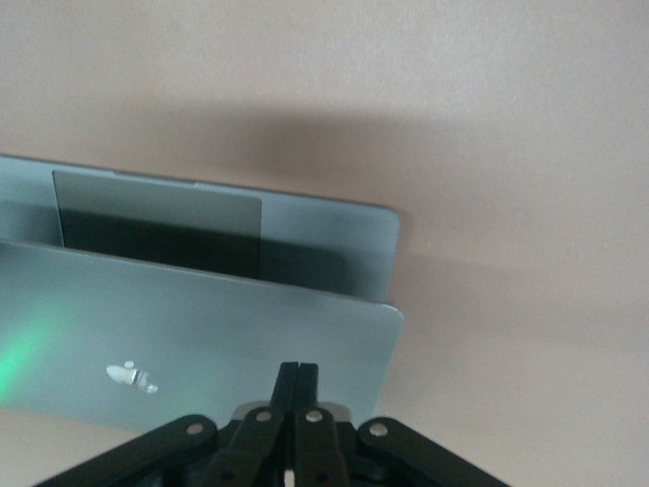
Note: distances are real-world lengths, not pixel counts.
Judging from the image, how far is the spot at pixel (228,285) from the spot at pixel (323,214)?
3.1 in or so.
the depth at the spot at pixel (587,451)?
Maybe 11.5 in.
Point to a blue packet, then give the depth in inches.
I don't see any blue packet in this image.
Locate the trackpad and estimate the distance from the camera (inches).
(152,218), 9.7 in
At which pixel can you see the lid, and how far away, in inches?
(204,326), 7.5 in
